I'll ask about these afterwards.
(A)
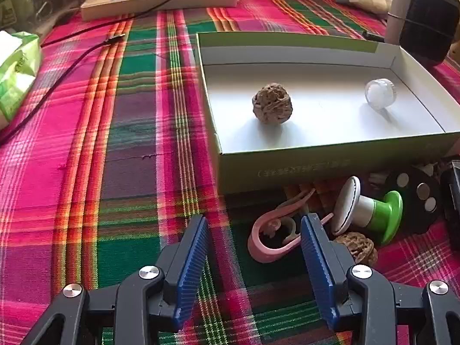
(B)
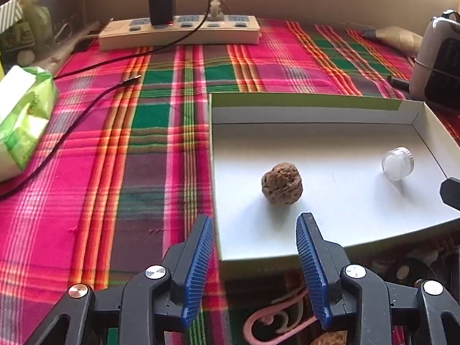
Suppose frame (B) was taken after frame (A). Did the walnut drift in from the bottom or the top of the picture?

the top

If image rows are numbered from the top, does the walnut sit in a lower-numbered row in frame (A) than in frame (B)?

yes

